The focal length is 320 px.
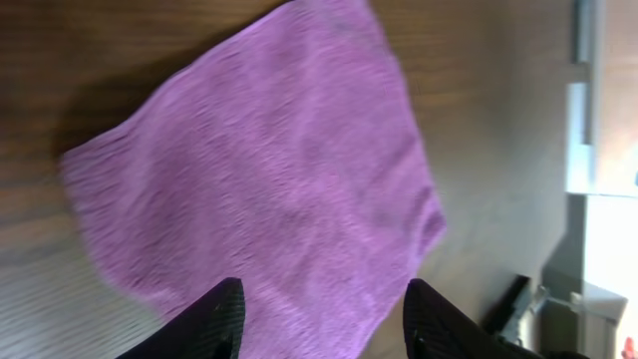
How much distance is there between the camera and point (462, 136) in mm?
449

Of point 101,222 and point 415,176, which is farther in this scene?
point 415,176

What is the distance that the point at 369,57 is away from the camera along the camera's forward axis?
12.01 inches

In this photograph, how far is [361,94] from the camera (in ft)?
0.992

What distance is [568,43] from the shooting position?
79.1 centimetres

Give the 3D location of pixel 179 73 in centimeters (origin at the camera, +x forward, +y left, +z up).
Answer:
(19.4, 8.5, 6.4)

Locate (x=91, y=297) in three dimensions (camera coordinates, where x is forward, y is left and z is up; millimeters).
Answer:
(174, 125, -64)

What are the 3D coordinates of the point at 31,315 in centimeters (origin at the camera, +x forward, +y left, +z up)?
(15.8, 14.3, -6.7)

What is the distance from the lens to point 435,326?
0.069m

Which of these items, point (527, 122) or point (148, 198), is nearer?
point (148, 198)

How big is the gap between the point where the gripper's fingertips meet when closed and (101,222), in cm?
14.2

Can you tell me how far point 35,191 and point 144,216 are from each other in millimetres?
50

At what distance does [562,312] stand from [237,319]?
4.018 metres

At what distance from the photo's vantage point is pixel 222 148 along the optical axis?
0.217m

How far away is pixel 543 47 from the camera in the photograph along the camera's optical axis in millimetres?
662

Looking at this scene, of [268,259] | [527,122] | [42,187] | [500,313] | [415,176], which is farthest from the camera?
[527,122]

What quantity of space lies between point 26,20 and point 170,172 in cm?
9.5

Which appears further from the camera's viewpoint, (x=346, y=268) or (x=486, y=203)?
(x=486, y=203)

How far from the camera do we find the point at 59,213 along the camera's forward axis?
0.530 feet

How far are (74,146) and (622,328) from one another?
4.345 m

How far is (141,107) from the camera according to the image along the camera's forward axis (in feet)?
0.597

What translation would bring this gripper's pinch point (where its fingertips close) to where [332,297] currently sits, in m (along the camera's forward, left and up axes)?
(0.203, -0.011, -0.075)

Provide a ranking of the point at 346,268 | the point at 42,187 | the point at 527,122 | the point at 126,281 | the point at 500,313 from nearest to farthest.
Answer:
the point at 42,187 → the point at 126,281 → the point at 346,268 → the point at 500,313 → the point at 527,122

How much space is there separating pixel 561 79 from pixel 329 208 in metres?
0.800

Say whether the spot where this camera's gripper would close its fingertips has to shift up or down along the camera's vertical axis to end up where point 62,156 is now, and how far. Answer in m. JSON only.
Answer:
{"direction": "up", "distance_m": 0.046}

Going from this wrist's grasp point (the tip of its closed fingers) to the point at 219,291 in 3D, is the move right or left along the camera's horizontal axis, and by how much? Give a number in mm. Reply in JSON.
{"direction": "left", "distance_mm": 25}

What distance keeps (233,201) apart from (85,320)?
10.4 cm
